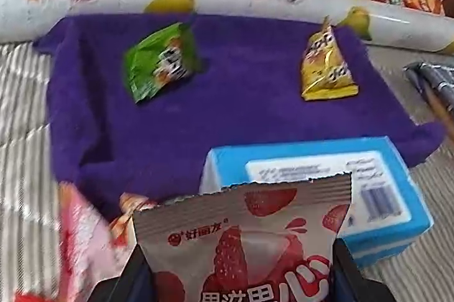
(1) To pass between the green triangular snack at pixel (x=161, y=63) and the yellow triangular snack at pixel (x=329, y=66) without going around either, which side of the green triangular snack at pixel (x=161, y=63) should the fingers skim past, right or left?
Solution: right
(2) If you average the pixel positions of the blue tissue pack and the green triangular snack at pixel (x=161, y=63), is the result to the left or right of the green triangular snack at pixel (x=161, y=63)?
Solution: right
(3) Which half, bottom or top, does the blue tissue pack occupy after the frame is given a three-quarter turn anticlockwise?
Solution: bottom
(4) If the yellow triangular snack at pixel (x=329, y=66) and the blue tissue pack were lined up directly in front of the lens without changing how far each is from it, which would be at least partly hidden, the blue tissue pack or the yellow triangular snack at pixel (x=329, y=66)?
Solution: the yellow triangular snack
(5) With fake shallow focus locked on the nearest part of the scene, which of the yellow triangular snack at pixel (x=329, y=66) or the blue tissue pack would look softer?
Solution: the yellow triangular snack
